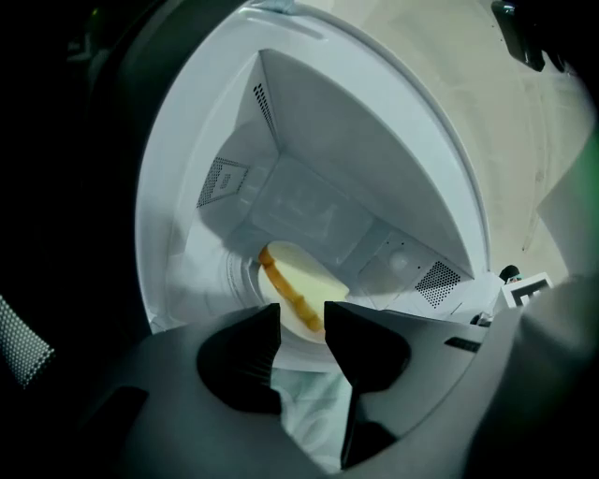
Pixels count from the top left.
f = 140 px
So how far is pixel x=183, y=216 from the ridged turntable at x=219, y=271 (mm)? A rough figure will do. 106
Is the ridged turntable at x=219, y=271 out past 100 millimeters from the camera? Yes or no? yes
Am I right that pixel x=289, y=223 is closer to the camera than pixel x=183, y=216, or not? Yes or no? no
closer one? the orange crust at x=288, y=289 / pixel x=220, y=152 pixel x=220, y=152
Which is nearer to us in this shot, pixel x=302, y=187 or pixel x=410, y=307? pixel x=410, y=307
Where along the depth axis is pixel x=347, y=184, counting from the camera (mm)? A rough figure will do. 265
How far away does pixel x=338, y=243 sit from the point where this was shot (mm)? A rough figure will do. 370
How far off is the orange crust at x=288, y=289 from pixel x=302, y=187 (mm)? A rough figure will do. 226
